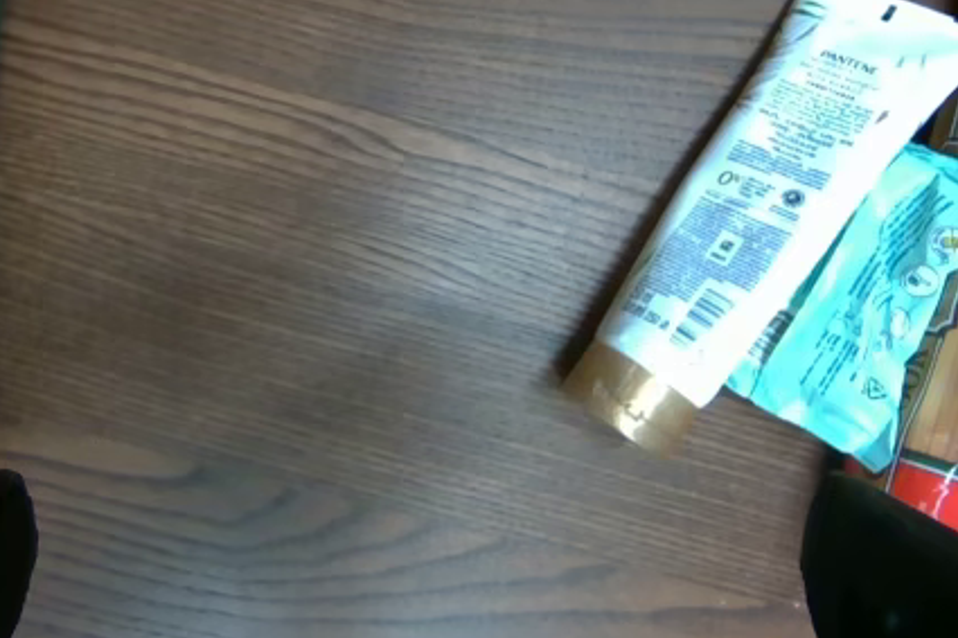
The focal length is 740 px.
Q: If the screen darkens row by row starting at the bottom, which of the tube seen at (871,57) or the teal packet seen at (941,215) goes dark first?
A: the teal packet
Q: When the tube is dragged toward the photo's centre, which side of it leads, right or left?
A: left
